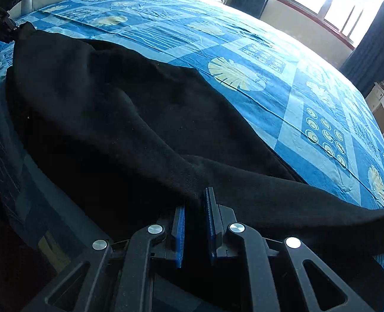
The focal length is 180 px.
i need the depth for pixel x=275, y=123
Roughly is fine.
Answer: 0.27 m
Find the depth of the blue patterned cover at x=253, y=47. Roughly is fine.
Answer: 0.50 m
I'm trying to figure out if pixel x=201, y=275 or pixel x=275, y=9 is closer to the camera. Which?
Answer: pixel x=201, y=275
Guess how far pixel x=187, y=4 is from the lens. Roughly is fine.
Answer: 0.75 m
Pixel x=158, y=121 — depth? Roughly is fine.
Answer: 0.19 m
